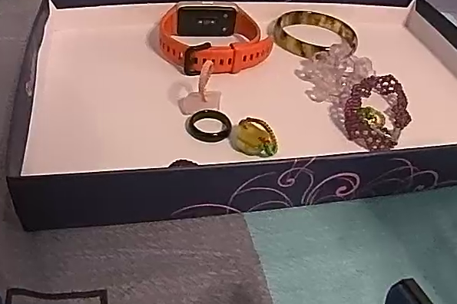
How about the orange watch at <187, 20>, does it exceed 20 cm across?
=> No.
